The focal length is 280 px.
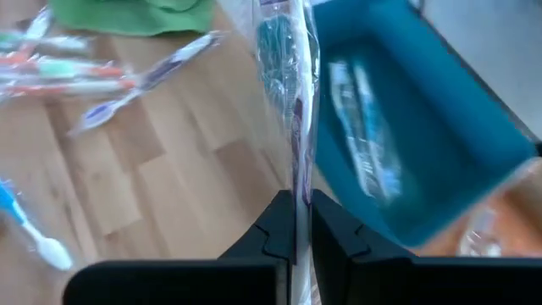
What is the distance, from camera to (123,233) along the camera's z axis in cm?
24.5

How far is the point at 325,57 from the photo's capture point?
0.35 metres

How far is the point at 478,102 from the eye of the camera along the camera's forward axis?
0.29m

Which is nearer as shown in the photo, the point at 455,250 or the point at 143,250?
the point at 143,250

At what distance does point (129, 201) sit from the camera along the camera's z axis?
0.26m

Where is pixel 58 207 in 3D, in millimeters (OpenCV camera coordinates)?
(-197, 49, 245)

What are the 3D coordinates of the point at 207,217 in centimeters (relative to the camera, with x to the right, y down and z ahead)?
(-6.5, 6.1, 26.0)

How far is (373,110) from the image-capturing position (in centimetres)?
32.0

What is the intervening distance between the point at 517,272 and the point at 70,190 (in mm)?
311

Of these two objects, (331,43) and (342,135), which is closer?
(342,135)

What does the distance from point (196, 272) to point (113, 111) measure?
0.30 metres

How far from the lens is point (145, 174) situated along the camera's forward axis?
267 millimetres

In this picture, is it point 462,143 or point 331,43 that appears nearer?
point 462,143

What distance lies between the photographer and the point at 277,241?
65 mm

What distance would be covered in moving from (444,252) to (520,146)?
0.13m

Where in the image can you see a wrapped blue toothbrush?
[292,94]

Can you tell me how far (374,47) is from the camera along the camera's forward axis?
14.61 inches

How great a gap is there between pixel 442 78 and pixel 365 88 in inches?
3.40
